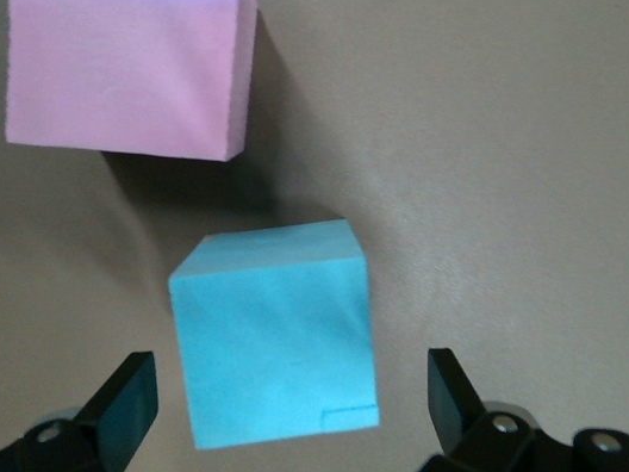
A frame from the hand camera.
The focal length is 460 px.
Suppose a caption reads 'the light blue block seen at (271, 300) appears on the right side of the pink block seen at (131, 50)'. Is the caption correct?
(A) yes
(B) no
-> A
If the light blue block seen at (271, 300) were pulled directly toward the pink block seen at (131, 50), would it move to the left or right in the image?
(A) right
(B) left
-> B
